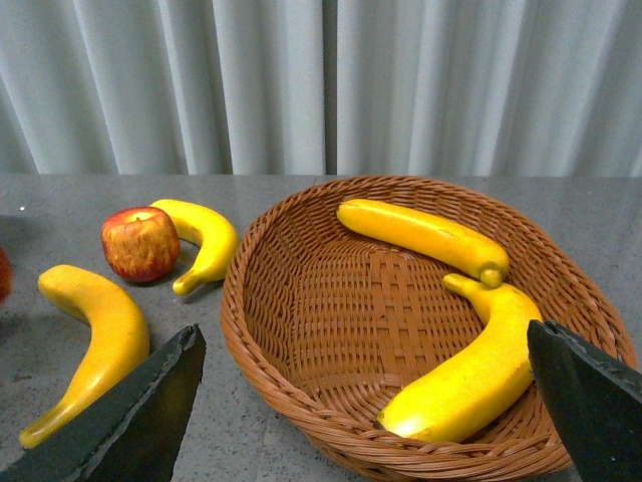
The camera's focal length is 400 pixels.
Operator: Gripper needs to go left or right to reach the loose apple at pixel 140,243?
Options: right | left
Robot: left
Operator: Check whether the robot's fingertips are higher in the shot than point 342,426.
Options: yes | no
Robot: yes
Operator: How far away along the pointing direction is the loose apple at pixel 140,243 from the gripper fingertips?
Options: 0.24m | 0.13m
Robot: 0.24m
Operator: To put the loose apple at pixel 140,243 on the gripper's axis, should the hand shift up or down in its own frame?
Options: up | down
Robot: down
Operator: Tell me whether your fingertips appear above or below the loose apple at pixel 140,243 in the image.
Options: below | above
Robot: below
